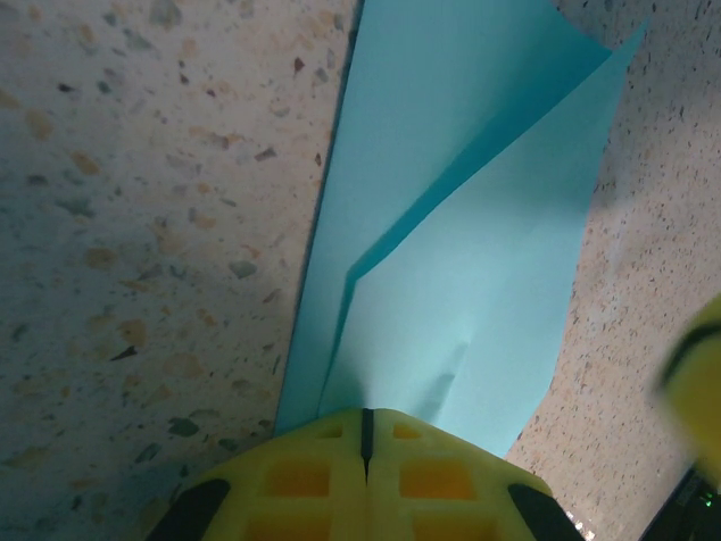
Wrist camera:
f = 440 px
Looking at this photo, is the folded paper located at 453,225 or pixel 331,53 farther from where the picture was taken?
folded paper located at 453,225
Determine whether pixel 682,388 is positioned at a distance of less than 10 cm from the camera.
yes
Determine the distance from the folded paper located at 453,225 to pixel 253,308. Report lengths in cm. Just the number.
4.7
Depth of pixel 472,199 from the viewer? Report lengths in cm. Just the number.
9.8
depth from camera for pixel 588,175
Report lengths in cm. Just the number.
12.8
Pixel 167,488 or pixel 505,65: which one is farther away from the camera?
pixel 505,65
